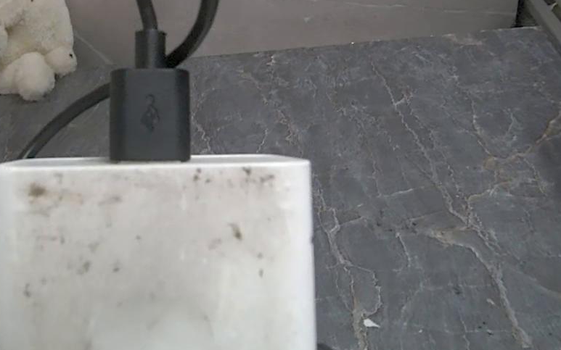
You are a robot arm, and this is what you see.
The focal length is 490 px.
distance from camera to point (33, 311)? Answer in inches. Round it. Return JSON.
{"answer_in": 3}
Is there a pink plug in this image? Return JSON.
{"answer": false}
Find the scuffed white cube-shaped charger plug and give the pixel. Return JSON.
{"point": [148, 335]}
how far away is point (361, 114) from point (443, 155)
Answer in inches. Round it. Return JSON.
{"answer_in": 3}
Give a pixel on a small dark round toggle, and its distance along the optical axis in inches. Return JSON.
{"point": null, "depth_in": null}
